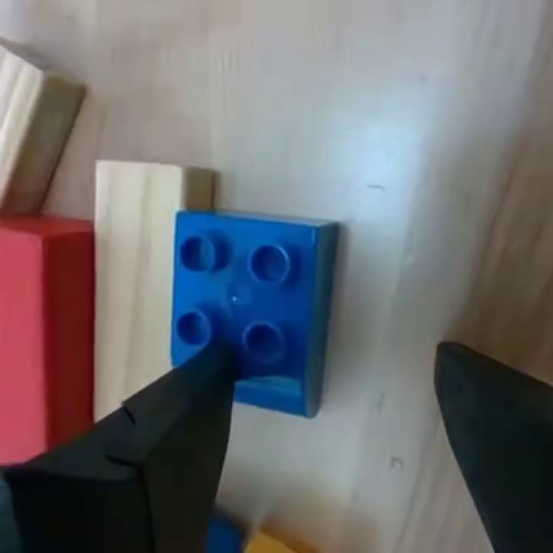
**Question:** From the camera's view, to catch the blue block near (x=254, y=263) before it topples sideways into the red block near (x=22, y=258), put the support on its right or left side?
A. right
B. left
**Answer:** B

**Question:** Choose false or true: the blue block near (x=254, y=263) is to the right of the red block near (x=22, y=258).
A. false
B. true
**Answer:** B

